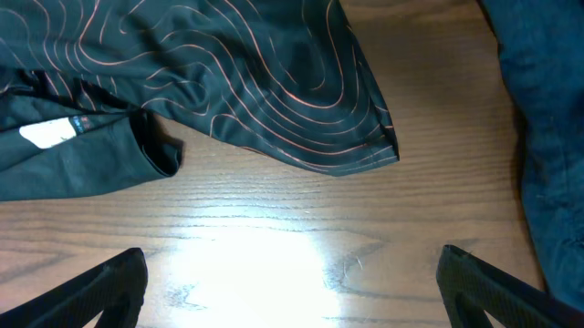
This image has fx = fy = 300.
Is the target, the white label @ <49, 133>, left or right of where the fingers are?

left

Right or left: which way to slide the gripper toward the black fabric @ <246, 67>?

left

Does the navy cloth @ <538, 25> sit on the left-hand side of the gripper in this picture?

no

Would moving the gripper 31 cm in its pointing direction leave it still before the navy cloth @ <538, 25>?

no

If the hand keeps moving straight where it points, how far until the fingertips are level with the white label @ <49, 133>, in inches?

6.5 in

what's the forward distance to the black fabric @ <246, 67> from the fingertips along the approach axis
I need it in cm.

17.7 cm

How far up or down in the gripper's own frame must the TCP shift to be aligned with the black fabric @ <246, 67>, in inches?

up by 1.6 in

